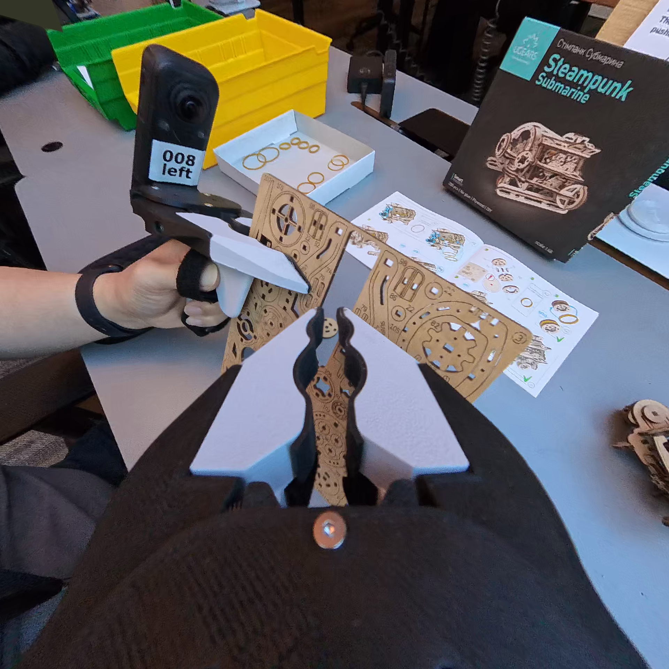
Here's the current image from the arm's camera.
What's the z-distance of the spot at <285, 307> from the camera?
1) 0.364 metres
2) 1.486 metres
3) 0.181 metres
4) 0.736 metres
3
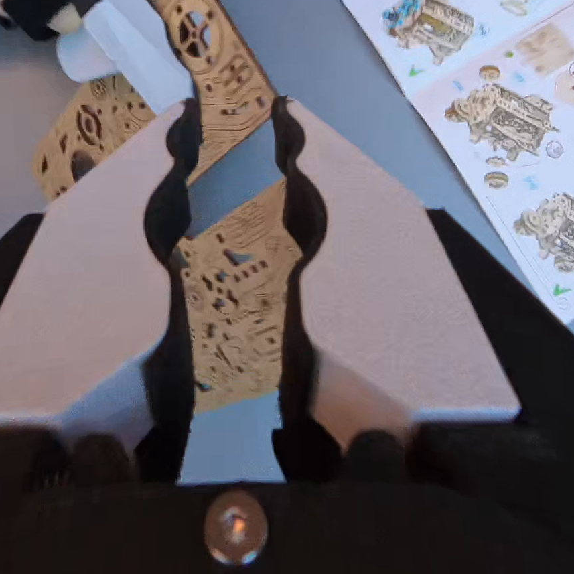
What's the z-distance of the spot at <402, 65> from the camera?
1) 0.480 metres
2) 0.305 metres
2
